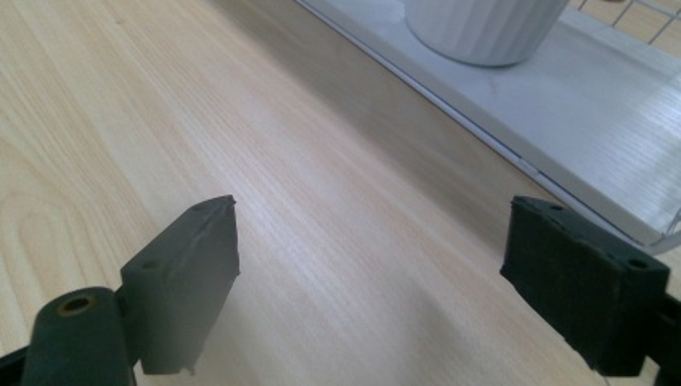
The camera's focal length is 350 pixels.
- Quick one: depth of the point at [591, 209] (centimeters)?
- Around 15.2 centimeters.
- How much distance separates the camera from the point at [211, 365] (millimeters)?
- Roughly 107 millimeters.
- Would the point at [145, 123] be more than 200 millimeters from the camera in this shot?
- No.
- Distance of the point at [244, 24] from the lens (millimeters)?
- The point at [244, 24] sits about 218 millimeters away.
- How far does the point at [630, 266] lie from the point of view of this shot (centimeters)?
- It's 6.3 centimeters away.
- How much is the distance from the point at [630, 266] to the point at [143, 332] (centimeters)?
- About 9.1 centimeters.
